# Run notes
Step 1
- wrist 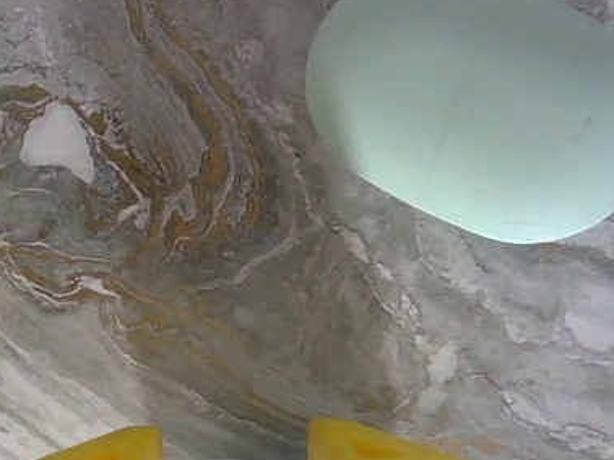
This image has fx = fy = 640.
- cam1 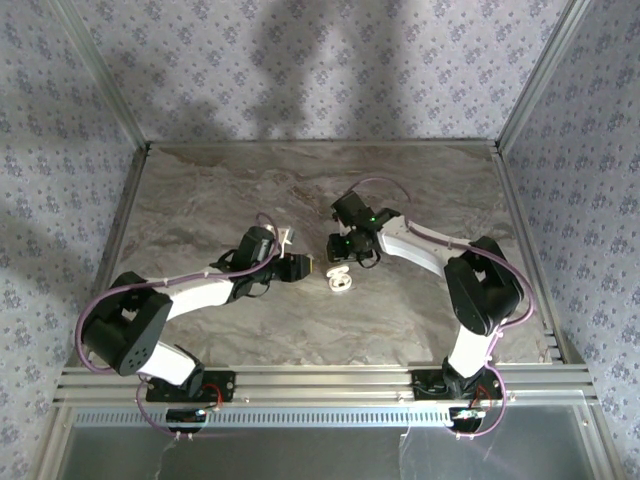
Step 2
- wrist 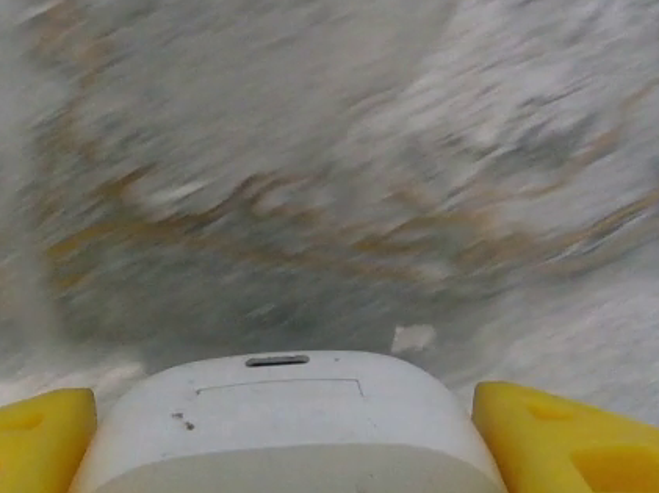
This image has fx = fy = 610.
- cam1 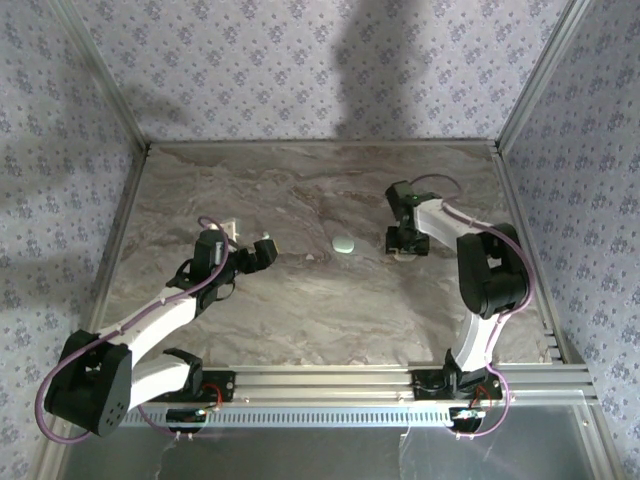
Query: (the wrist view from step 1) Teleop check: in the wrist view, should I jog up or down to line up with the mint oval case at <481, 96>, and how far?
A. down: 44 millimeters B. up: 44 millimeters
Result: B
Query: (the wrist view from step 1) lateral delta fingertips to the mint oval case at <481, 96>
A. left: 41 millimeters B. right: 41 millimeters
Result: B
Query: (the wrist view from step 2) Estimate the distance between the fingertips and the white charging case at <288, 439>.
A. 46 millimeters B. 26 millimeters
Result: B
